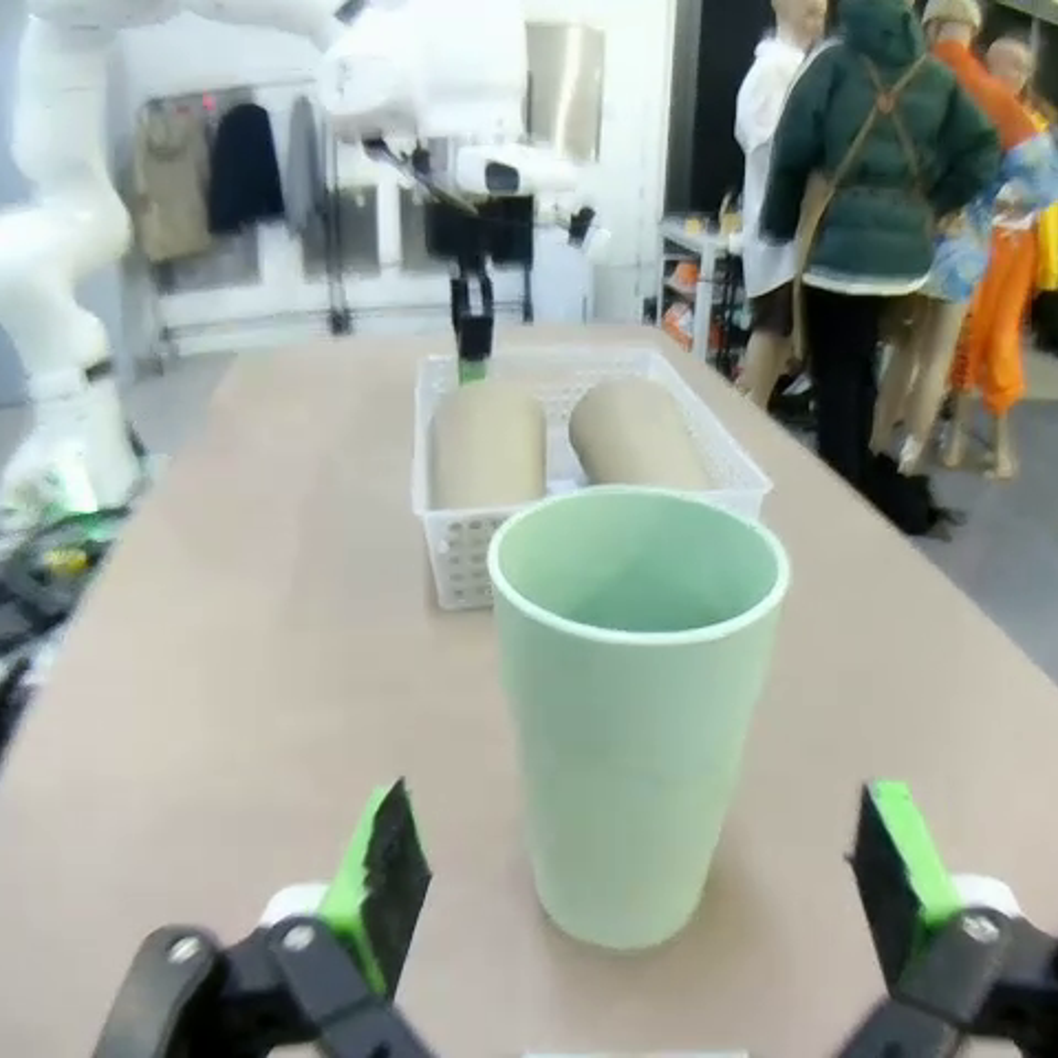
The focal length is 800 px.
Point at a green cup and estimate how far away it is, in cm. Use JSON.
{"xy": [638, 706], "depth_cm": 20.8}
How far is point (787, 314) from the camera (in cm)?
231.6
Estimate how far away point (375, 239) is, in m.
3.676
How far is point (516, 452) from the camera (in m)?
0.498
